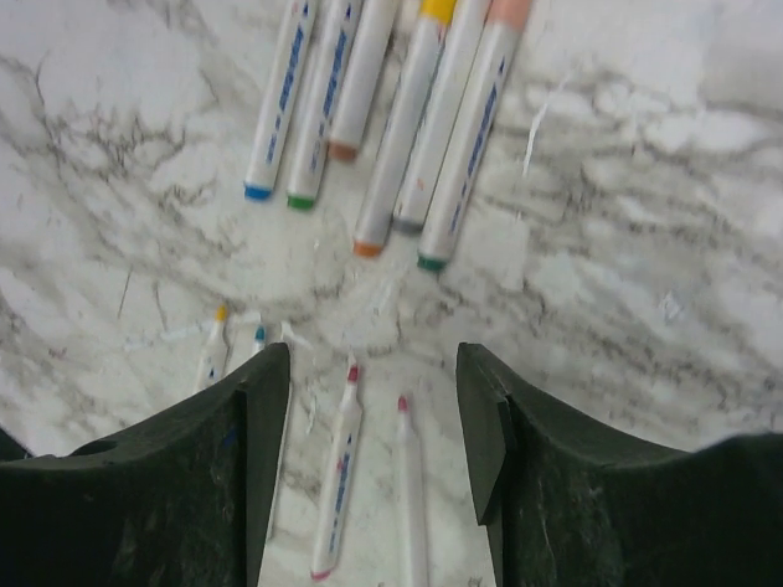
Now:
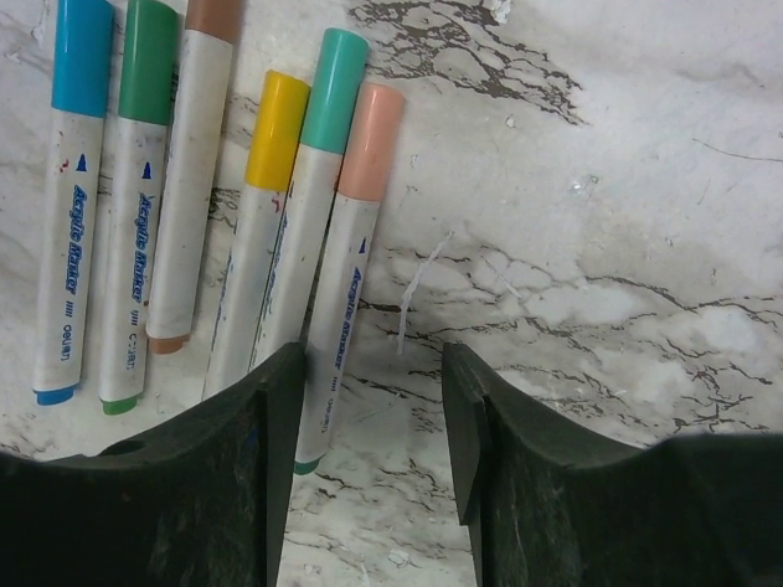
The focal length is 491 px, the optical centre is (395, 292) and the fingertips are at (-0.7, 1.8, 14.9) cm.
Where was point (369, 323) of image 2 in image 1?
[500, 146]
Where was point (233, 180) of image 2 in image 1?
[408, 26]
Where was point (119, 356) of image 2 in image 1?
[306, 159]
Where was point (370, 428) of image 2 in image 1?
[490, 247]
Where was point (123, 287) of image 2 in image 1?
[318, 101]
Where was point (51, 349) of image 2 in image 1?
[261, 151]
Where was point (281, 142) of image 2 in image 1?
out of view
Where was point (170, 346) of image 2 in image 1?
[344, 153]
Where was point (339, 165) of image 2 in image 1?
[489, 2]
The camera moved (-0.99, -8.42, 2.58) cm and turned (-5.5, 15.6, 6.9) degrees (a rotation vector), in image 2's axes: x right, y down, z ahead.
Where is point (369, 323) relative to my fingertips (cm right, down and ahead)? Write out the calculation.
Match in image 1: (500, 146)
Lens distortion: small
Corrected for the turn = (500, 146) rotated by (5.5, -15.6, -6.9) degrees = (345, 92)
Parallax in y = 92 − 323 = -231 px
Pixels from centre = 92 − 292 = -200 px
Depth = (focal length × move down − pixels from centre × move ahead) ÷ parallax = (491 × (-8.42) − (-200) × 2.58) ÷ (-231) = (-4134.22 − (-516)) ÷ (-231) = -3618.22 ÷ (-231) = 15.7 cm
Right of the camera = (x − centre x) × depth ÷ focal length = (369 − 395) × 15.7 ÷ 491 = -0.8 cm
Down from the camera = (y − centre y) × depth ÷ focal length = (323 − 292) × 15.7 ÷ 491 = 1.0 cm
Offset = (right, down, depth) − fingertips = (-0.8, 1.0, 15.7) − (-0.7, 1.8, 14.9) = (-0.1, -0.8, 0.8) cm
Would the fingertips close on that exact spot? maybe
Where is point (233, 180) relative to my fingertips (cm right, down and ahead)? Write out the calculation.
Match in image 1: (408, 26)
Lens distortion: small
Corrected for the turn = (408, 26) rotated by (5.5, -15.6, -6.9) degrees = (229, -43)
Parallax in y = -43 − 180 = -223 px
Pixels from centre = -43 − 292 = -335 px
Depth = (focal length × move down − pixels from centre × move ahead) ÷ parallax = (491 × (-8.42) − (-335) × 2.58) ÷ (-223) = (-4134.22 − (-864.3)) ÷ (-223) = -3269.92 ÷ (-223) = 14.7 cm
Right of the camera = (x − centre x) × depth ÷ focal length = (233 − 395) × 14.7 ÷ 491 = -4.9 cm
Down from the camera = (y − centre y) × depth ÷ focal length = (180 − 292) × 14.7 ÷ 491 = -3.4 cm
Offset = (right, down, depth) − fingertips = (-4.9, -3.4, 14.7) − (-0.7, 1.8, 14.9) = (-4.2, -5.2, -0.2) cm
Would the fingertips close on that exact spot? no
